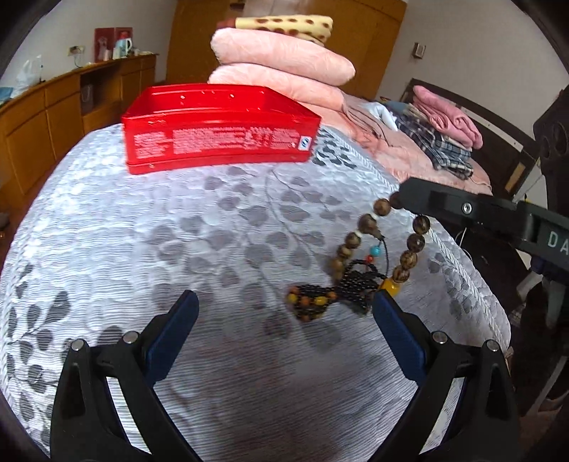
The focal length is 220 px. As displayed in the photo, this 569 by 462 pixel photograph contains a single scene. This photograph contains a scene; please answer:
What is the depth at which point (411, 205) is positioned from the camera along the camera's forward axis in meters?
0.102

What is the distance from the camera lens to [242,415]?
0.278ft

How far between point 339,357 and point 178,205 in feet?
0.595

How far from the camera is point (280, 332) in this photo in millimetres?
127

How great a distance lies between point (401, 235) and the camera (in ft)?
0.752

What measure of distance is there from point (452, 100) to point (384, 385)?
8.174ft

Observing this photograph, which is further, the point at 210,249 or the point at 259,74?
the point at 259,74

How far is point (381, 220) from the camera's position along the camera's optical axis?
0.239 meters

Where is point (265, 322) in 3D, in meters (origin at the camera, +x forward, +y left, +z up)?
(0.130, 0.013, -0.056)

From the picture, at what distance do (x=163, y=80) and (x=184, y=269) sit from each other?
4307 mm

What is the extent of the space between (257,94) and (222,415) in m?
0.501

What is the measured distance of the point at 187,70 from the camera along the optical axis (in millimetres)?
2716

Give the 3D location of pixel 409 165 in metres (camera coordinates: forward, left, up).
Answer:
(0.869, -0.575, 0.317)

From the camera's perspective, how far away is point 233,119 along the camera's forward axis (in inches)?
8.32

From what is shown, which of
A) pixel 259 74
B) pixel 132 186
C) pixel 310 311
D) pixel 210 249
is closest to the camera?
pixel 310 311

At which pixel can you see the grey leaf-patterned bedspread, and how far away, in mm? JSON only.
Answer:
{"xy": [178, 231], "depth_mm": 164}

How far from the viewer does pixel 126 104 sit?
1.496 metres

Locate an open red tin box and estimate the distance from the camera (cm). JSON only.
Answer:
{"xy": [217, 124], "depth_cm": 20.7}
